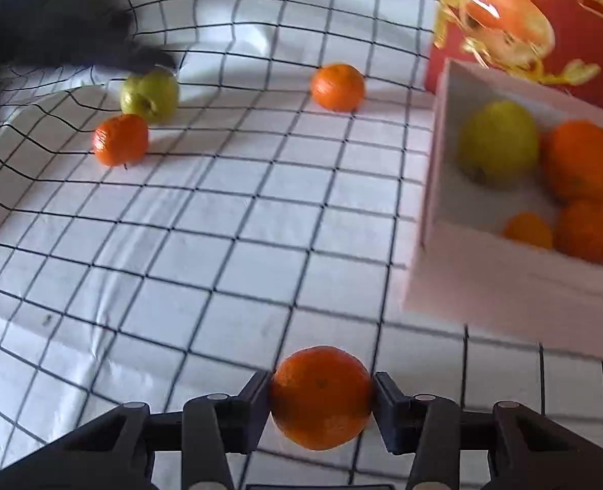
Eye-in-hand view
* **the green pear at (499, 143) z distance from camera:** 22.4 cm
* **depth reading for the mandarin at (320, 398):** 11.5 cm
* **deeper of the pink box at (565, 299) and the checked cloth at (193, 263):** the checked cloth
